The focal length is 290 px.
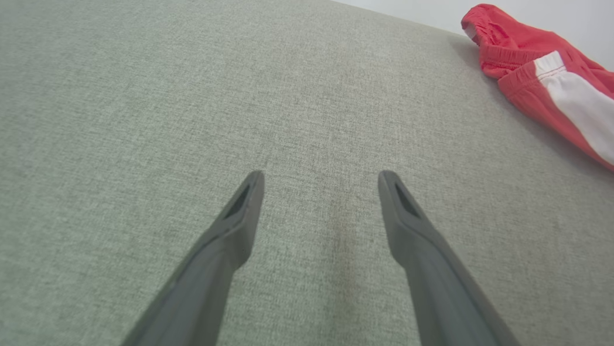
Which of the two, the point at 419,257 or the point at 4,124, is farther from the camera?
the point at 4,124

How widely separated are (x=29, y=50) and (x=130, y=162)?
0.140m

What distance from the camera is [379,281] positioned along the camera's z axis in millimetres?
135

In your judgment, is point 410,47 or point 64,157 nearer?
point 64,157

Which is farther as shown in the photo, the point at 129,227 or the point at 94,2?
the point at 94,2

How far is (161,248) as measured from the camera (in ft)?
0.430

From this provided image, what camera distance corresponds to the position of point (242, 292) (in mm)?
126

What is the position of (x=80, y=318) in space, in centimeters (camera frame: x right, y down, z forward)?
(-9.1, 5.9, 11.2)

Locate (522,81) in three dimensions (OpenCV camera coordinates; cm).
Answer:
(18.1, -7.7, 22.5)

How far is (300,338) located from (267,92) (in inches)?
5.94

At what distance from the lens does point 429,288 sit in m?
0.066

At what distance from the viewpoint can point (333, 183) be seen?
16.1cm

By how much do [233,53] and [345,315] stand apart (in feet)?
0.654

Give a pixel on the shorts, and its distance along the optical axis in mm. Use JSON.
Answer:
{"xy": [575, 94], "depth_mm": 198}

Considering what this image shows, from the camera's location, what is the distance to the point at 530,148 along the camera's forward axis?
20.8 cm

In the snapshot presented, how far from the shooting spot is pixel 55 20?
0.229 metres

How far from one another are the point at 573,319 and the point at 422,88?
18.2cm

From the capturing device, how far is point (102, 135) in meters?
0.159
